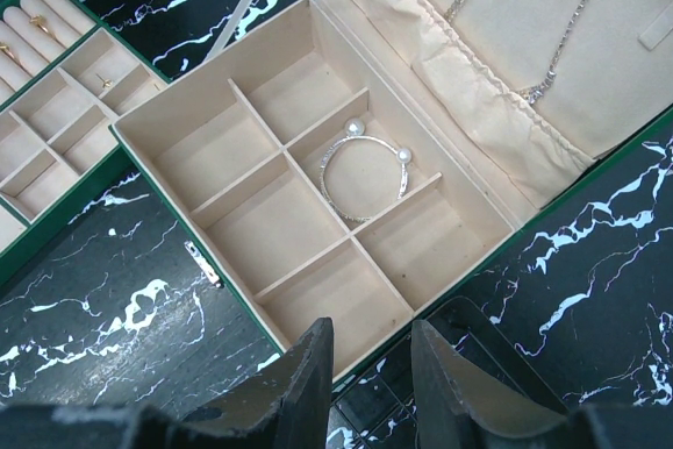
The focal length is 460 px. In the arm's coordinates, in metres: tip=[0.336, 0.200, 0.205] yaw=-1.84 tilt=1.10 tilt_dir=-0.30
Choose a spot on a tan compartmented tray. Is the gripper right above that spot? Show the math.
Tan compartmented tray: at (55, 136)
Where the gripper would land: (362, 350)
Error right in the picture ≈ -0.228 m
Error up in the picture ≈ 0.160 m
Picture right, in the arm's axes = (cos(yaw), sin(yaw)) = (cos(-1.84), sin(-1.84)) = (-0.266, -0.964)
Picture up, in the arm's axes = (-sin(yaw), cos(yaw)) = (0.964, -0.266)
Move = error right × picture right + error up × picture up = -0.228 × (-0.266, -0.964) + 0.160 × (0.964, -0.266) = (0.215, 0.177) m
Target = tip + move = (0.336, 0.200) + (0.215, 0.177) = (0.551, 0.377) m
Distance to move = √(0.215² + 0.177²) = 0.278 m
Lined up (within 0.02 m)? 0.278 ≥ 0.02, so no
